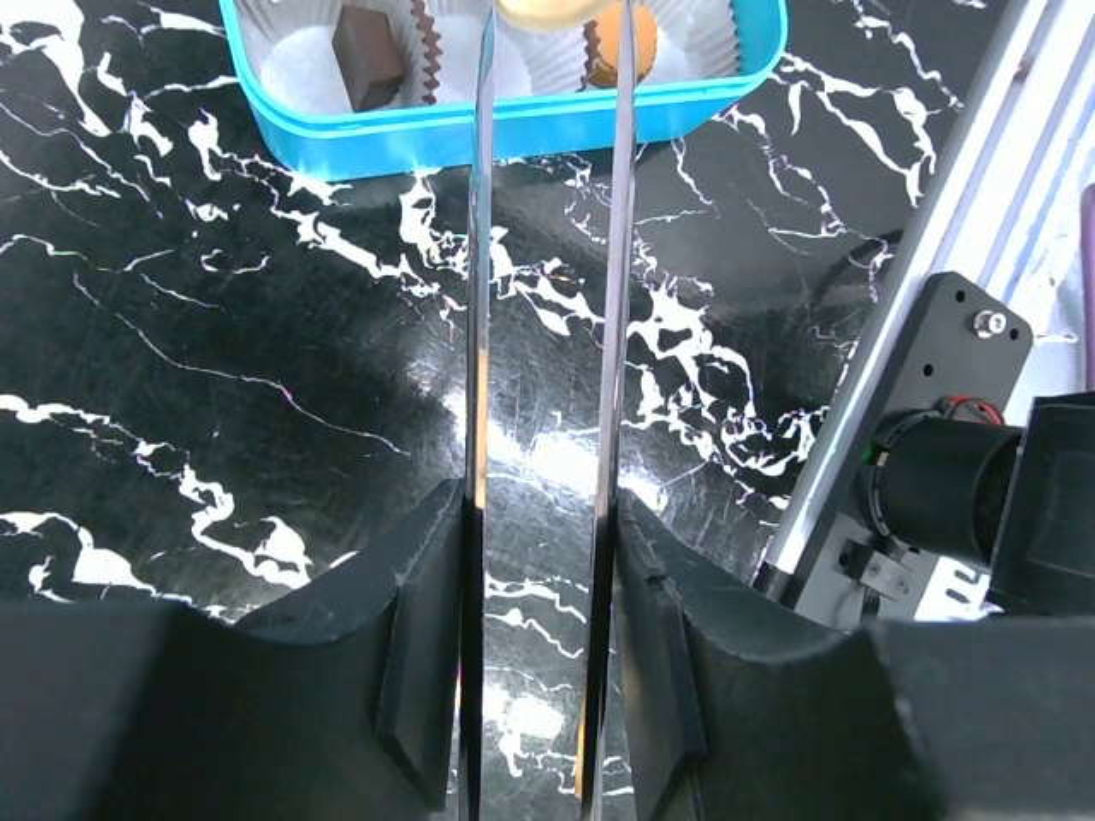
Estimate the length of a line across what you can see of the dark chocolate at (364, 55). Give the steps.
Physical span ≈ 2.2 cm
Opposite edges: (339, 63), (398, 45)
Apparent span = sqrt((398 - 339)^2 + (63 - 45)^2) = 62 px
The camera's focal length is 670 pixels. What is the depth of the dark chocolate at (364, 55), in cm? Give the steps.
Depth = focal length * physical span / apparent span = 670 * 2.2 / 62 = 23.8 cm
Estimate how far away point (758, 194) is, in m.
0.300
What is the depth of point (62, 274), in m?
0.228
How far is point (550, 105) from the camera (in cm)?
21.8
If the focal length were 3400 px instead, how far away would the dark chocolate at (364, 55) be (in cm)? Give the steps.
Depth = focal length * physical span / apparent span = 3400 * 2.2 / 62 = 120.6 cm
